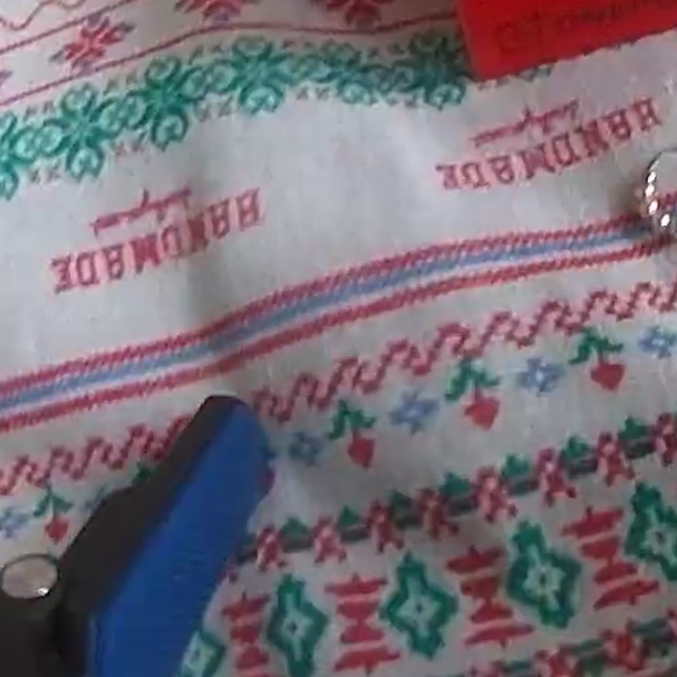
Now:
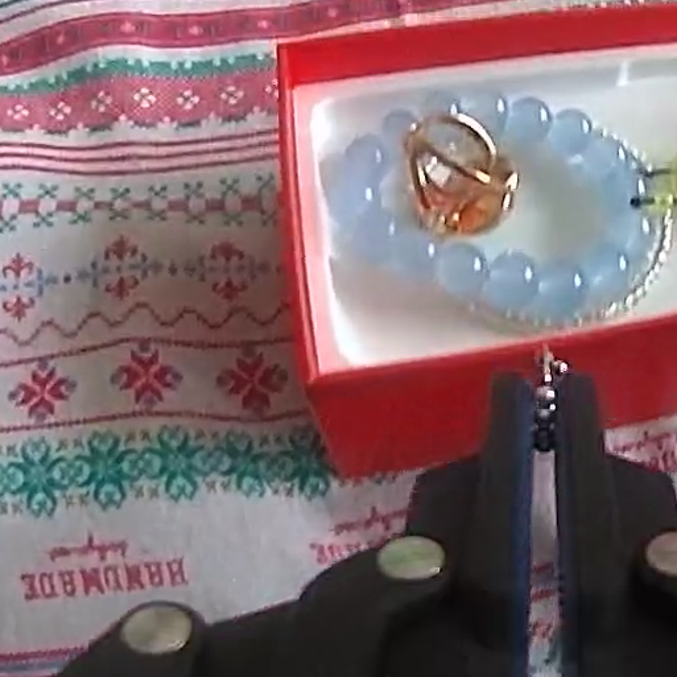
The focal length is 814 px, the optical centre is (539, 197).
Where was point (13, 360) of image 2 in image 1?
[59, 26]
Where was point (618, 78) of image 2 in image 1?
out of view
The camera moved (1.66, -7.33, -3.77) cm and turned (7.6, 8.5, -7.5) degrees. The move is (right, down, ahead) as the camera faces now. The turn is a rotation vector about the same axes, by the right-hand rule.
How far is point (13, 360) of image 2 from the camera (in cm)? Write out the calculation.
Same point in image 1: (59, 26)
Lens distortion: too large to triangulate
Estimated depth ≈ 17.4 cm
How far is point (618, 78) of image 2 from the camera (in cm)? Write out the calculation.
Same point in image 1: out of view, so can't triangulate
Estimated depth ≈ 21.8 cm
